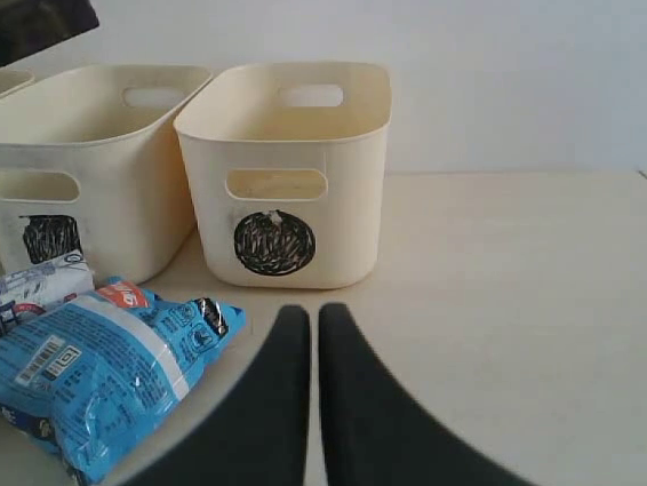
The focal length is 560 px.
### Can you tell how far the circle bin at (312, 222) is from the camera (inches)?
17.6

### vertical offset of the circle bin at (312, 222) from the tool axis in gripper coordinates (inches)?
down: 4.2

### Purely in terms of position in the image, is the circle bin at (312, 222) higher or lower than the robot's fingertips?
higher

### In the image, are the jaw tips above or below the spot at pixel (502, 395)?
above

